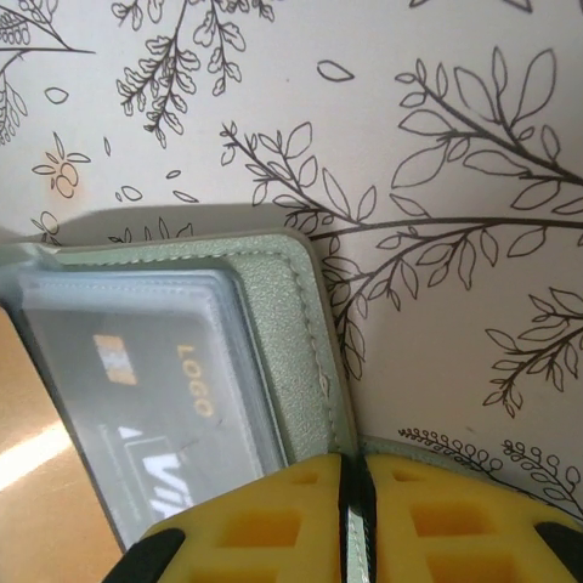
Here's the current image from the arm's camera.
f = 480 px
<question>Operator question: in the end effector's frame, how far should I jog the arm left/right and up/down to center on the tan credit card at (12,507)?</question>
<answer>You'd move 8.6 centimetres to the left and 2.6 centimetres down.</answer>
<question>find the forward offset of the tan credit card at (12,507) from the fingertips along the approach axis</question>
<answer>1.4 centimetres in the pointing direction.</answer>
